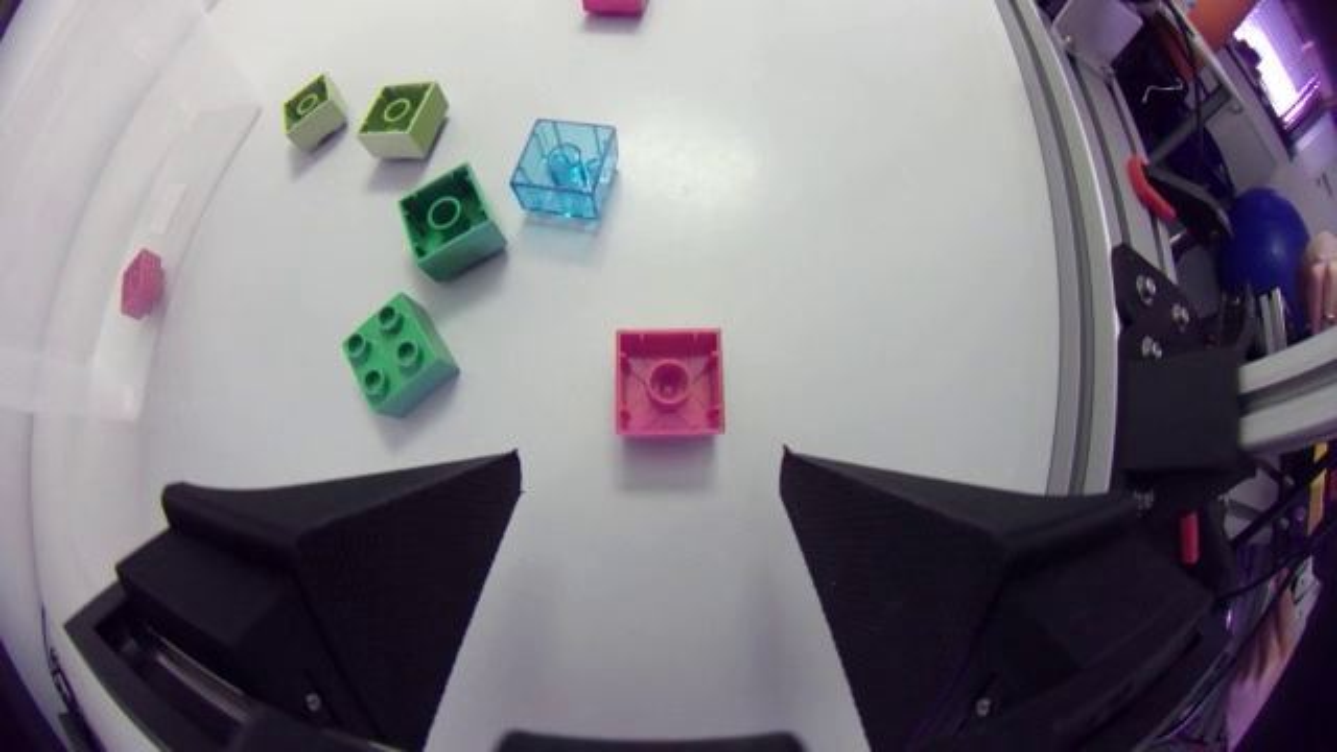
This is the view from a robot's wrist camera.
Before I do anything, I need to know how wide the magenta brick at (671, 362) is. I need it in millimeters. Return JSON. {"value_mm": 32}
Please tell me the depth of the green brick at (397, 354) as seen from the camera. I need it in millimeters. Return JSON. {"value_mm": 144}
